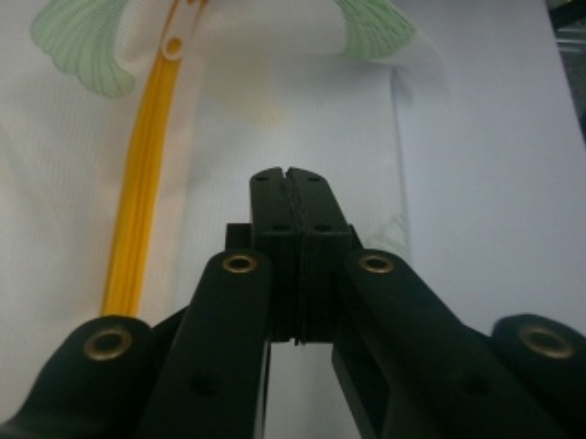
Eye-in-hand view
Figure out the depth difference between the spot at [535, 55] and the closer spot at [242, 278]
In mm, please.
Around 104 mm deeper.
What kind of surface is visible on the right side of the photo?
A plain, pale, smooth surface
How far apart are the zipper seen at [141, 183] and the spot at [535, 55] in real space, point to point, in mm?
Around 165 mm, point to point.
What is the distance between the camera and the zipper seen at [141, 183], in mm?
That's 146 mm.
I'd like the distance from the camera to the spot at [497, 260]. In mm, please.
Roughly 136 mm.
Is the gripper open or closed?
The gripper is closed, with its two fingertips together.
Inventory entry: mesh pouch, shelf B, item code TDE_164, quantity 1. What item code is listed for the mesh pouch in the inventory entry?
The item code listed for the mesh pouch is TDE_164.
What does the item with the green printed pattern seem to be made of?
Thin, see-through mesh fabric
